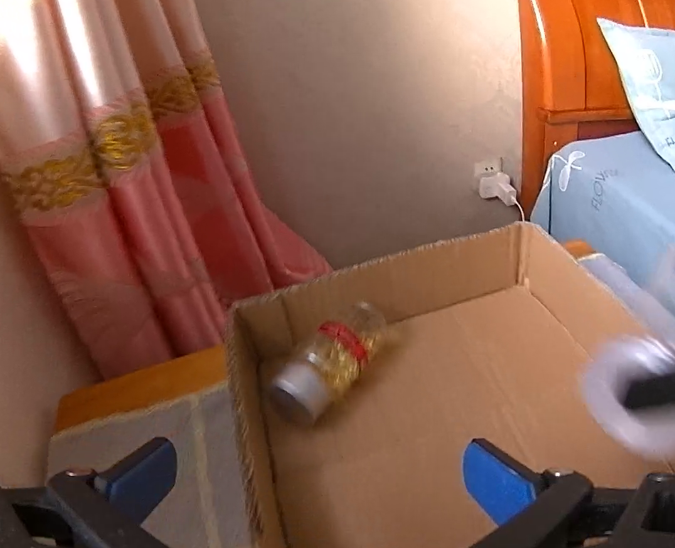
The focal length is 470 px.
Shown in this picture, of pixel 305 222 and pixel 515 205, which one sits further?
pixel 515 205

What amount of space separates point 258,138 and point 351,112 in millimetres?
214

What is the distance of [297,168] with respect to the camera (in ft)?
3.400

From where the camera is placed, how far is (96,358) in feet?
1.600

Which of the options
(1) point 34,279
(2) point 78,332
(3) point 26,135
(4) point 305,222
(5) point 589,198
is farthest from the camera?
(4) point 305,222

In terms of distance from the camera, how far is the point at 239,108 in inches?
36.66

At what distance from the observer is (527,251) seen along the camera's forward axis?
0.372 meters

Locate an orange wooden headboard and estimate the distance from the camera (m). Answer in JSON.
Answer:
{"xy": [640, 0], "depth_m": 0.841}

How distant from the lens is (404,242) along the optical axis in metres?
1.224

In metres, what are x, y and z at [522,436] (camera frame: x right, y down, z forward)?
(0.119, 0.100, 0.270)

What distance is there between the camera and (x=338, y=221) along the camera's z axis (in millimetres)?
1134

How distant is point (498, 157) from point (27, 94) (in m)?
1.100

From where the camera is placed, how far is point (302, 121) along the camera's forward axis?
987 millimetres

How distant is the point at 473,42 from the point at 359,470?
1027 mm

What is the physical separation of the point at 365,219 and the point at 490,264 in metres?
0.791

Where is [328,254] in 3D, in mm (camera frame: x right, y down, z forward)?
(-23, -49, 1169)

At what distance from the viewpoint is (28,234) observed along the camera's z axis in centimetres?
40.1

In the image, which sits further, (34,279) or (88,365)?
(88,365)
